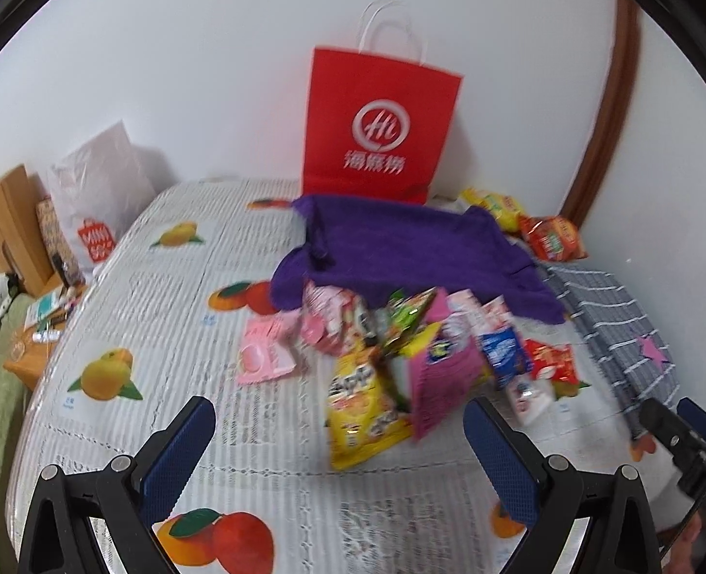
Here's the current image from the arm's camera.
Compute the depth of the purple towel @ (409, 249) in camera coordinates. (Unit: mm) approximately 421 mm
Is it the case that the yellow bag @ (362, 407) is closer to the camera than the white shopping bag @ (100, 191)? yes
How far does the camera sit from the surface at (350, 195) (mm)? approximately 456 mm
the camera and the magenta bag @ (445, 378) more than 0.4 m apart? no
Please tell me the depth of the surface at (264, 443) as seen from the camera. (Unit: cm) approximately 18.9 cm
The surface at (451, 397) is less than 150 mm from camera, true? no
